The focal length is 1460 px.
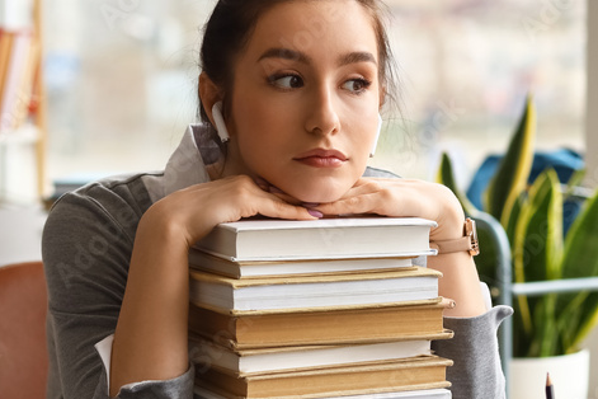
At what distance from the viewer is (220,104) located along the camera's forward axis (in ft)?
4.94

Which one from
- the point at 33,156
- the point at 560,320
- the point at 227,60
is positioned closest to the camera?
the point at 227,60

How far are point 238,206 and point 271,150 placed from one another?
77 millimetres

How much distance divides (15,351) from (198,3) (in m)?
2.92

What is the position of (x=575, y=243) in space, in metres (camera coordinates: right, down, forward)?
(0.53, 0.08, 2.85)

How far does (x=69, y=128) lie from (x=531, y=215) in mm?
2554

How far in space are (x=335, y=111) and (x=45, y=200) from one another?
2070mm

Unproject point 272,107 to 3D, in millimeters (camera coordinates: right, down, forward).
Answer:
(-25, -86, 1377)

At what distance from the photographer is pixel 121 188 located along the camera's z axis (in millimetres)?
1594

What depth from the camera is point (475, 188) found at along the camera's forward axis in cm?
303

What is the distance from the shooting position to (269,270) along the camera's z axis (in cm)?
123

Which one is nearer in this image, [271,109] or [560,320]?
[271,109]

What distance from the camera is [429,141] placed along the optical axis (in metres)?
3.89

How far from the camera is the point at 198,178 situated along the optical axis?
1.54 meters

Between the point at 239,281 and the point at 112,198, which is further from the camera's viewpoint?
the point at 112,198

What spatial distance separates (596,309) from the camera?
2.88 m

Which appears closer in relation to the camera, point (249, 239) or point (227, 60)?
point (249, 239)

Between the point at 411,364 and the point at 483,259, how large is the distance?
1.41 meters

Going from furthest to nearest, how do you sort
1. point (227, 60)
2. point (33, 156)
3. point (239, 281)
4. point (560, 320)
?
point (33, 156) > point (560, 320) > point (227, 60) > point (239, 281)

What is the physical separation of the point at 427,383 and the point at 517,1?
96.7 inches

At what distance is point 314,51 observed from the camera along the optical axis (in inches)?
54.0

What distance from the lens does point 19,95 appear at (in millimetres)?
4320

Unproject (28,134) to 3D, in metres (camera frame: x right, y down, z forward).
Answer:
(-0.81, -0.20, 4.37)
